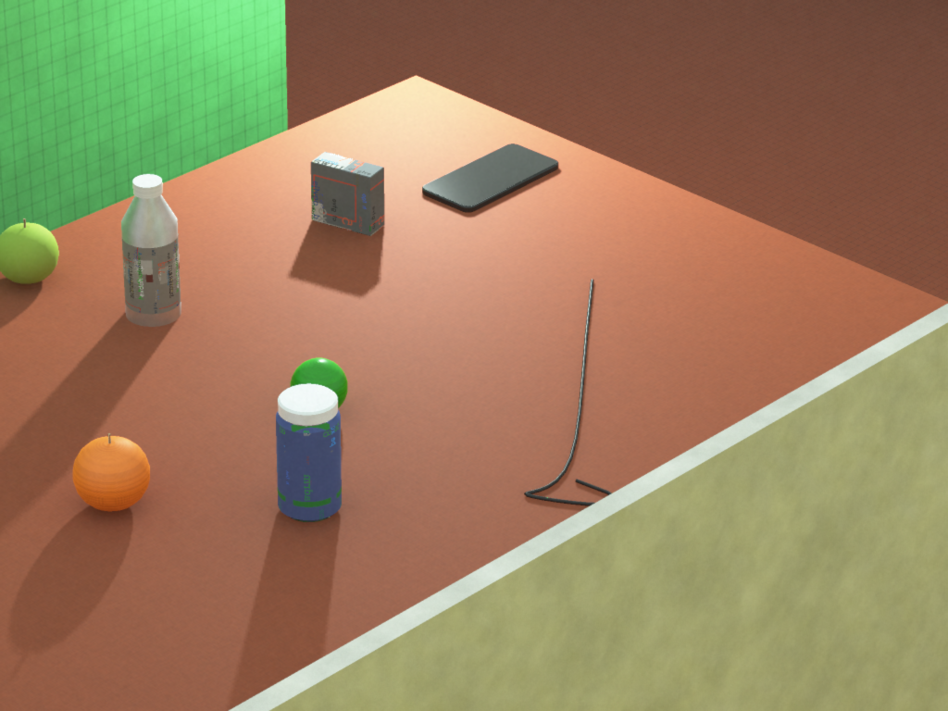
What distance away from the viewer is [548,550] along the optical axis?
2490 millimetres

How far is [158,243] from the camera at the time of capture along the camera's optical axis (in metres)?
3.424

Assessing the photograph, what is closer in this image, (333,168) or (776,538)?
(776,538)

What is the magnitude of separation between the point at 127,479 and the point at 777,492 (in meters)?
0.713

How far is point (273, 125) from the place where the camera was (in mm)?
4217

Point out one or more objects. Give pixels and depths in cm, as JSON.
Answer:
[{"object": "box", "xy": [347, 193], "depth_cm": 363.7}, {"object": "bottle", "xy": [150, 256], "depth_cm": 342.8}]

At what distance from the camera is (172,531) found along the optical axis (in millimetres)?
3131

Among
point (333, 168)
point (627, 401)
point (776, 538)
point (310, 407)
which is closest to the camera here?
point (776, 538)

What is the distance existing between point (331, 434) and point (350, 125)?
85.4cm

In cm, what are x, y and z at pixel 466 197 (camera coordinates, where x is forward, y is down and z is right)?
(371.1, -17.5, -0.9)

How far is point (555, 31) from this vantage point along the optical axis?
560.7cm

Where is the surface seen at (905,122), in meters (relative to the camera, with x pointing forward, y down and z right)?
(5.315, -0.371, 0.688)

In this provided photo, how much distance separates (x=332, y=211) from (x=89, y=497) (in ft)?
2.083

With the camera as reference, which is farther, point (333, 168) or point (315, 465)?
point (333, 168)

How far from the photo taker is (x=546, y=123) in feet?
17.396

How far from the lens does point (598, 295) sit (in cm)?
353.5

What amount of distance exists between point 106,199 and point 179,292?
0.601 meters

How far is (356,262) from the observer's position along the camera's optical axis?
359.5cm
